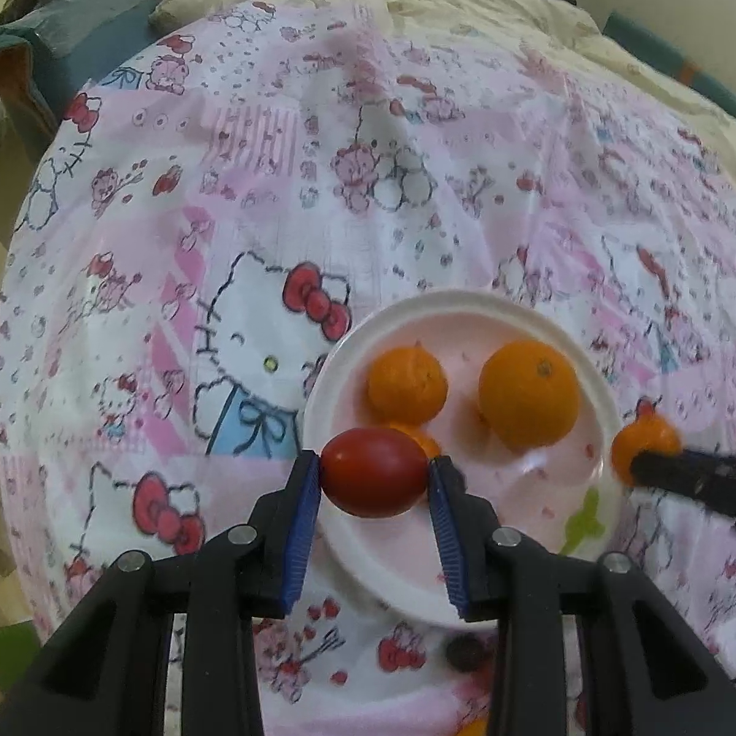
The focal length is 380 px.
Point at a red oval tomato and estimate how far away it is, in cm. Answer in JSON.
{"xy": [371, 470], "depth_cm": 11.1}
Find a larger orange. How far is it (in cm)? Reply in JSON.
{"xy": [529, 384], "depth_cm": 18.4}
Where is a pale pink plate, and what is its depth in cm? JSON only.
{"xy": [535, 489], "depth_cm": 21.0}
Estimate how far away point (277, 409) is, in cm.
20.3
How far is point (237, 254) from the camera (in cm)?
23.2
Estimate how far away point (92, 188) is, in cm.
22.4
